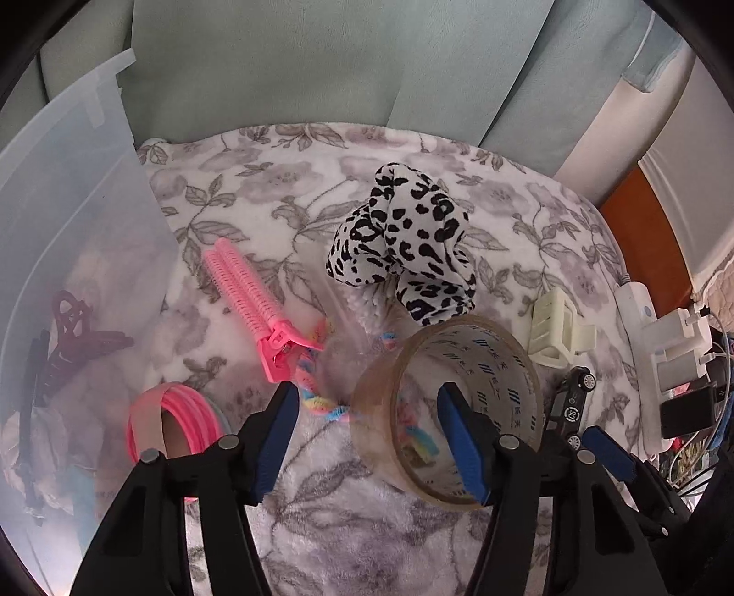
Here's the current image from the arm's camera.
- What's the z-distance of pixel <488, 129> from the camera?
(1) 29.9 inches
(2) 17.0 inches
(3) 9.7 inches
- 3
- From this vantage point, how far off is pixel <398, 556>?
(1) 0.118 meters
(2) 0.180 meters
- 1
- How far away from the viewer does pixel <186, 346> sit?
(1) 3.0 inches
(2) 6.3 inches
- 2
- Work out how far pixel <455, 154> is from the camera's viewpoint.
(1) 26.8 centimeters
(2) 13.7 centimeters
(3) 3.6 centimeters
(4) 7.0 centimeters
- 1
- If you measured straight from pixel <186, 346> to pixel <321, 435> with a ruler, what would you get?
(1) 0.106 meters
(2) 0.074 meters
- 1
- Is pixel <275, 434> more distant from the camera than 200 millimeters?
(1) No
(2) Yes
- 1
